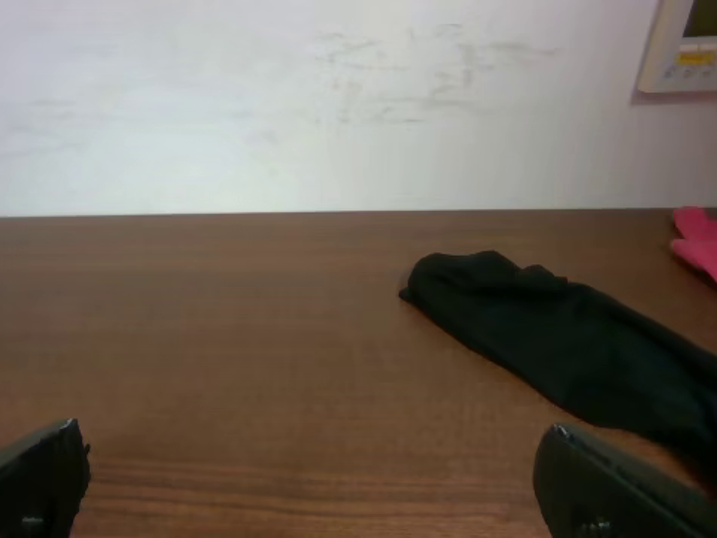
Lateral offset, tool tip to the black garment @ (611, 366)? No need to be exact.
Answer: 21 cm to the right
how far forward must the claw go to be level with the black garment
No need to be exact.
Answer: 20 cm
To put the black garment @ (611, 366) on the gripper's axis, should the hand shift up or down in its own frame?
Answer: down
